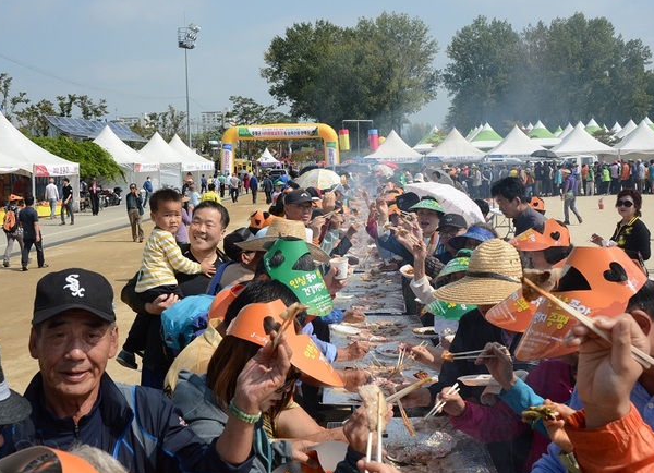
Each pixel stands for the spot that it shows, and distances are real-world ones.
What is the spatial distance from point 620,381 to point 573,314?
0.19 metres

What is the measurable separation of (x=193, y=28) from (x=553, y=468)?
6841cm

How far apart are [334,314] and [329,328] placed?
40cm

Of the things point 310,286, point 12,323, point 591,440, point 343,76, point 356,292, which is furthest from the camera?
point 343,76

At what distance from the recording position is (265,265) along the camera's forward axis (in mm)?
3615

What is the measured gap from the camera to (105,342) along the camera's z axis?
2.09m

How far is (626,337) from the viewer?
1332 mm

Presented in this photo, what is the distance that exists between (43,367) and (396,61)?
71.2m

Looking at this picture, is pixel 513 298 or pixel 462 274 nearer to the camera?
pixel 513 298

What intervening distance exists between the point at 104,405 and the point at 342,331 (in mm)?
3262

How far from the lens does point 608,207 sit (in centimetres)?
2748

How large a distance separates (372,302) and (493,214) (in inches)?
326

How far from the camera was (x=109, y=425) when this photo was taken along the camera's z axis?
6.62 ft

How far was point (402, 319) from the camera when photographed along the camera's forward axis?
18.7ft

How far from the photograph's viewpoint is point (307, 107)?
6961cm

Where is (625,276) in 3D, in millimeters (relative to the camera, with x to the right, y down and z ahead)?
(914, 122, 2129)

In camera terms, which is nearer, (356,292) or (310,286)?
(310,286)

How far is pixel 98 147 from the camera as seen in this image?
3536 centimetres

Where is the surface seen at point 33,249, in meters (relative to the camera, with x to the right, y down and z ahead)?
(-8.13, 0.35, 19.37)

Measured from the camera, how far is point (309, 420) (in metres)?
2.73

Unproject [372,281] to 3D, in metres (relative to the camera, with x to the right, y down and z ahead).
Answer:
(0.53, 0.53, 8.12)

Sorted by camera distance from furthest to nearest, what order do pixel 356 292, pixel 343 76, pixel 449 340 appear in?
pixel 343 76 > pixel 356 292 > pixel 449 340

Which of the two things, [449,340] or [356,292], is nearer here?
[449,340]
